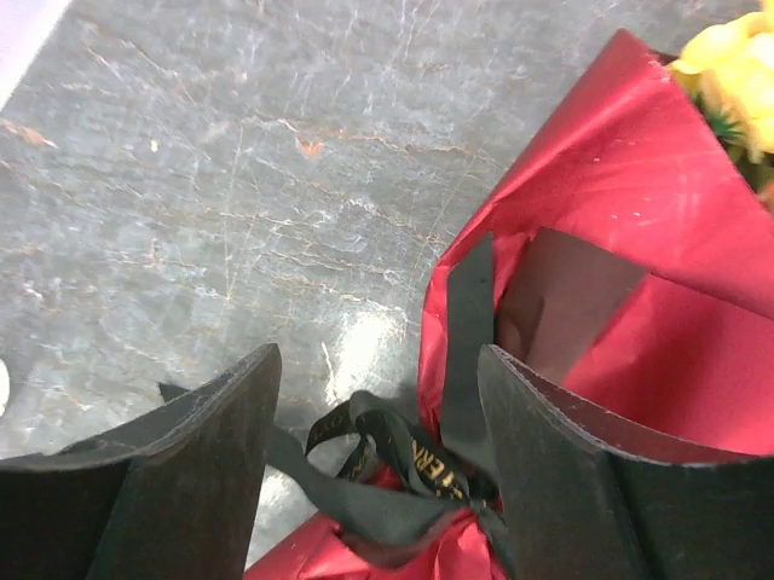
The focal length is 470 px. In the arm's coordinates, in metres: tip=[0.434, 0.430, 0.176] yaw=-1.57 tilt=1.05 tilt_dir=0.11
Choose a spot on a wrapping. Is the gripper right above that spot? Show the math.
Wrapping: at (627, 172)
Going straight down, the gripper lands at: (420, 363)
Offset right in the image ≈ 0.106 m
Offset up in the image ≈ 0.089 m
Image right, in the arm's axes = (cos(yaw), sin(yaw)) = (cos(-1.57), sin(-1.57)) = (0.001, -1.000)
Image up, in the arm's axes = (-sin(yaw), cos(yaw)) = (1.000, 0.001)
Move = offset right × image right + offset up × image up = 0.106 × (0.001, -1.000) + 0.089 × (1.000, 0.001) = (0.089, -0.106) m
Target = tip + move = (0.434, 0.430) + (0.089, -0.106) = (0.523, 0.324) m
Length of the move = √(0.089² + (-0.106)²) = 0.138 m
Lined up (within 0.02 m)? 0.138 ≥ 0.02, so no
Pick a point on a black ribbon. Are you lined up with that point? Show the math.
Black ribbon: at (448, 477)
Going straight down, the gripper lands at: (420, 363)
Offset right in the image ≈ 0.016 m
Offset up in the image ≈ -0.056 m
Image right, in the arm's axes = (cos(yaw), sin(yaw)) = (cos(-1.57), sin(-1.57)) = (0.001, -1.000)
Image up, in the arm's axes = (-sin(yaw), cos(yaw)) = (1.000, 0.001)
Move = offset right × image right + offset up × image up = 0.016 × (0.001, -1.000) + (-0.056) × (1.000, 0.001) = (-0.056, -0.016) m
Target = tip + move = (0.434, 0.430) + (-0.056, -0.016) = (0.378, 0.414) m
Length of the move = √((-0.056)² + (-0.016)²) = 0.058 m
Lined up (within 0.02 m)? 0.058 ≥ 0.02, so no
